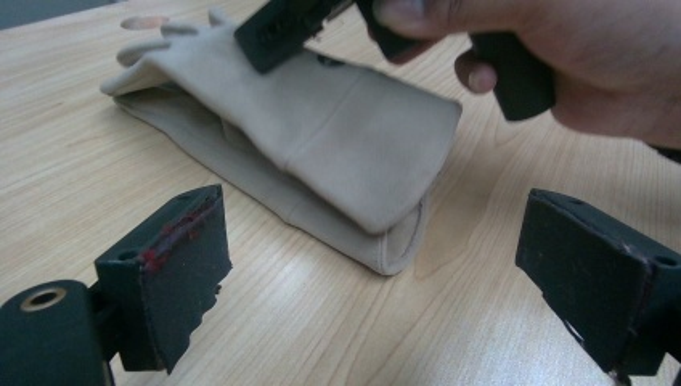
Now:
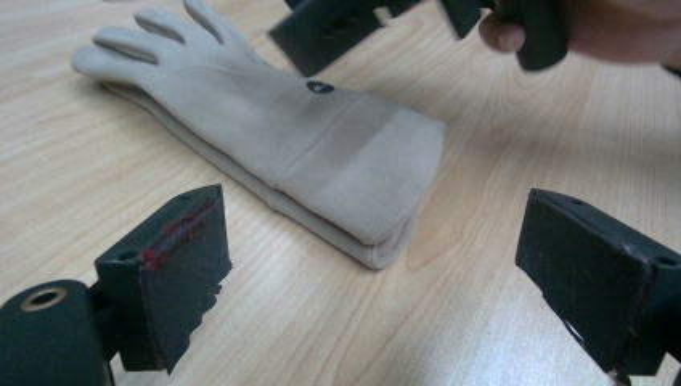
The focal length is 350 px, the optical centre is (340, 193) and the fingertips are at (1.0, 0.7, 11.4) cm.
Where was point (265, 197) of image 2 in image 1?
[279, 211]
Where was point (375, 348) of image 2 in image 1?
[384, 353]
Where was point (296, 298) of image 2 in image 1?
[308, 307]
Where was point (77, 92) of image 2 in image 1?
[102, 116]
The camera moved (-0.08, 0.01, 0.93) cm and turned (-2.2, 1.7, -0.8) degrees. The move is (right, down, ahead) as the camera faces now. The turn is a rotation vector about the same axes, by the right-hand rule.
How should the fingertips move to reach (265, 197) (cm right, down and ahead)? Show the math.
In image 1: (279, 211)
Lens distortion: small
With the camera's turn undone = (279, 211) rotated by (2.2, -1.7, 0.8) degrees = (268, 197)
Disparity in x = 268 - 265 = 3 px, too small to triangulate
Depth ~ 17.3 cm
Right of the camera = (x - centre x) * depth / focal length = (265 - 340) * 17.3 / 350 = -3.7 cm
Down from the camera = (y - centre y) * depth / focal length = (197 - 193) * 17.3 / 350 = 0.2 cm
Offset = (right, down, depth) - fingertips = (-3.7, 0.2, 17.3) - (1.0, 0.7, 11.4) = (-4.7, -0.5, 5.9) cm
If I closed now, would that point be between the fingertips? no
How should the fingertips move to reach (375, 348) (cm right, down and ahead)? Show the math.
In image 1: (384, 353)
Lens distortion: small, but there's too little parallax to triangulate reliably
Depth ~ 13.0 cm
Right of the camera = (x - centre x) * depth / focal length = (375 - 340) * 13.0 / 350 = 1.3 cm
Down from the camera = (y - centre y) * depth / focal length = (348 - 193) * 13.0 / 350 = 5.8 cm
Offset = (right, down, depth) - fingertips = (1.3, 5.8, 13.0) - (1.0, 0.7, 11.4) = (0.3, 5.1, 1.6) cm
If I closed now, would that point be between the fingertips? no
